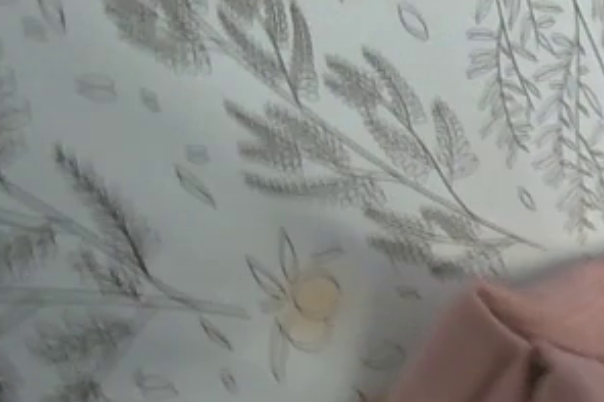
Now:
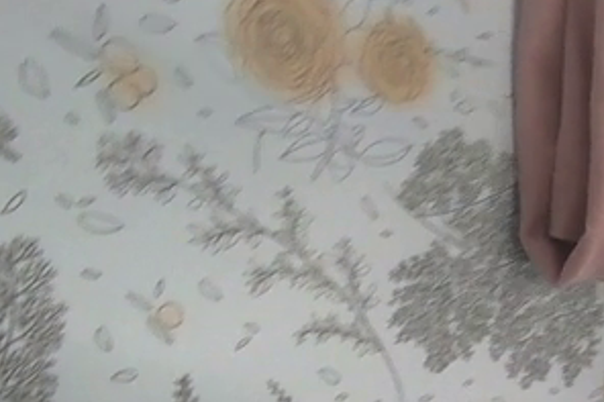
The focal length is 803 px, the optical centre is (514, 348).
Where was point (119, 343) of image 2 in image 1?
out of view
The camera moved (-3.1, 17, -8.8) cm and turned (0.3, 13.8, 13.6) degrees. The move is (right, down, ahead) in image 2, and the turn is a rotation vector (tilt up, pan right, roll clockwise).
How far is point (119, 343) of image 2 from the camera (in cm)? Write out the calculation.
Match in image 1: out of view, so can't triangulate
Estimated depth ~ 22.5 cm
